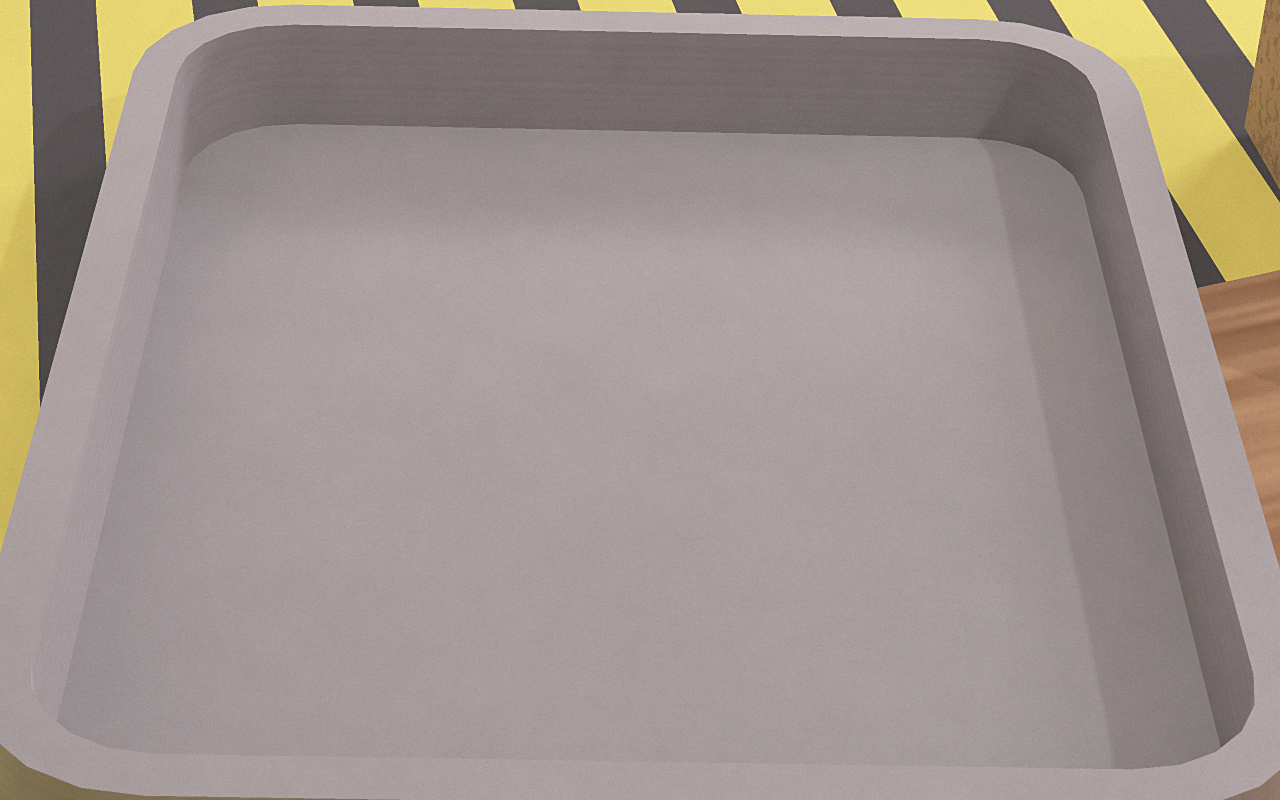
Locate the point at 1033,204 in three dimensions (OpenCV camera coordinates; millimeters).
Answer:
(68, -34, 507)

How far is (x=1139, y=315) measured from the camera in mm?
457

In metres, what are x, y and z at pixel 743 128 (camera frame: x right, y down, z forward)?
(0.019, -0.049, 0.524)

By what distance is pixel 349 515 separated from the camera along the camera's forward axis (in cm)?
43.0

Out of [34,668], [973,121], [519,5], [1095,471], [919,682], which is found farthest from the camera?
[519,5]

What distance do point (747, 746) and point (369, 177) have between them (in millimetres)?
157

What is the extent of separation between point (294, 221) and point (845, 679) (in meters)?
0.145

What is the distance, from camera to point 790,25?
1.692 feet

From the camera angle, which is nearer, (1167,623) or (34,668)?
(34,668)

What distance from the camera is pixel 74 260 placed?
1.608 ft

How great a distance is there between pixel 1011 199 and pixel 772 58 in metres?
0.049

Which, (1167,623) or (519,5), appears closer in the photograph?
(1167,623)

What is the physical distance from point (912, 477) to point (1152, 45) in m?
0.156

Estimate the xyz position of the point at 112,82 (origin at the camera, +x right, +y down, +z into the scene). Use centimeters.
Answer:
(-9.8, -5.9, 53.9)

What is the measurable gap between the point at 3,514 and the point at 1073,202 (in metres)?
0.193

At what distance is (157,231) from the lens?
477mm

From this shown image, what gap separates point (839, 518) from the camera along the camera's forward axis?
433 mm

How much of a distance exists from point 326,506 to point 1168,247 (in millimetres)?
138

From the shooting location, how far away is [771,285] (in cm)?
48.4

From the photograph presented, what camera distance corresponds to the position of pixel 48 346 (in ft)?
1.540

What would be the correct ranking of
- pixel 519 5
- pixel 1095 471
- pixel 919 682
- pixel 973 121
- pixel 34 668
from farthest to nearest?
pixel 519 5
pixel 973 121
pixel 1095 471
pixel 919 682
pixel 34 668

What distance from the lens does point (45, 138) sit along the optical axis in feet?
1.714

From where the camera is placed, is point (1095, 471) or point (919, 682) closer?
point (919, 682)
